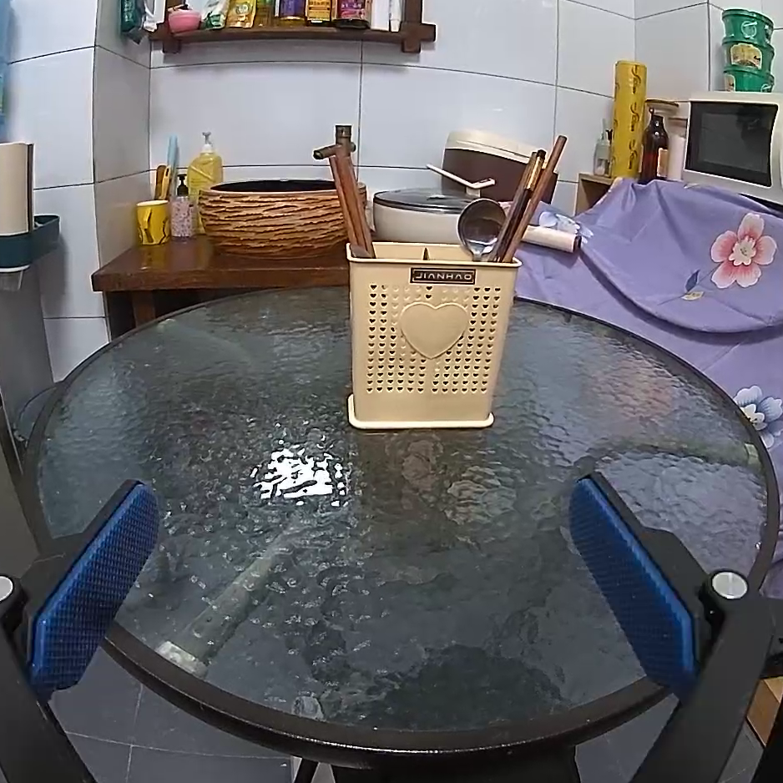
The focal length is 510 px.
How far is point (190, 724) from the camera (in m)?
0.69
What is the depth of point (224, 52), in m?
1.22
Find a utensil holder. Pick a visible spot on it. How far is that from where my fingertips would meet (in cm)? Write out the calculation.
Where the fingertips would meet: pixel (364, 466), depth ≈ 13.1 cm
Utensil holder: pixel (432, 335), depth ≈ 42.3 cm
Ahead = object depth − fingertip depth = 42.3 − 13.1 = 29.2 cm
Right of the fingertips ≈ 5.6 cm
Down from the fingertips ≈ -3.3 cm
Distance = √(ahead² + right² + down²) = √(29.2² + 5.6² + (-3.3)²) = 29.9 cm
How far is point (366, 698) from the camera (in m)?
0.21
